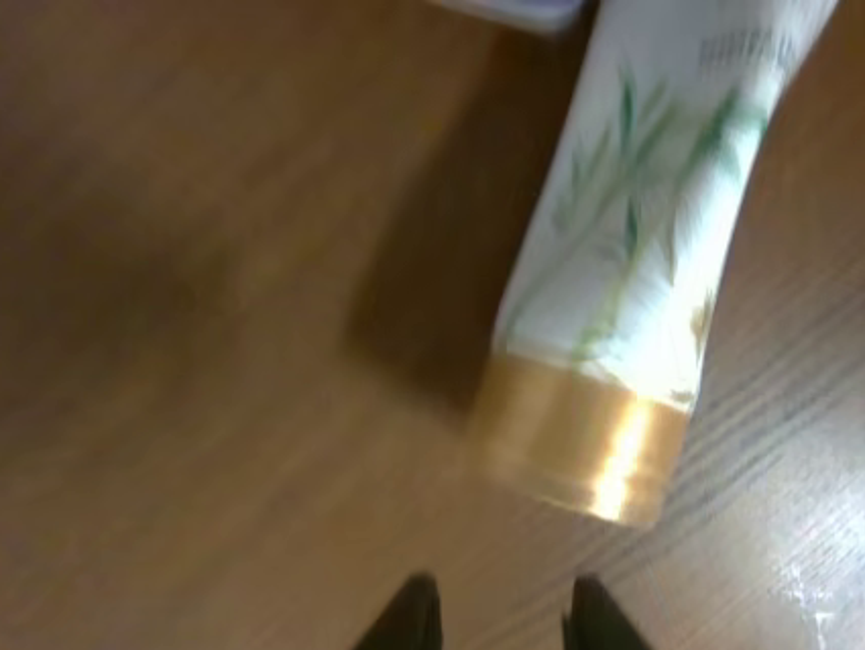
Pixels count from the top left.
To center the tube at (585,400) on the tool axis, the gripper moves two centimetres to the right and one centimetre up.
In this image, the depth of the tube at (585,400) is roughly fourteen centimetres.
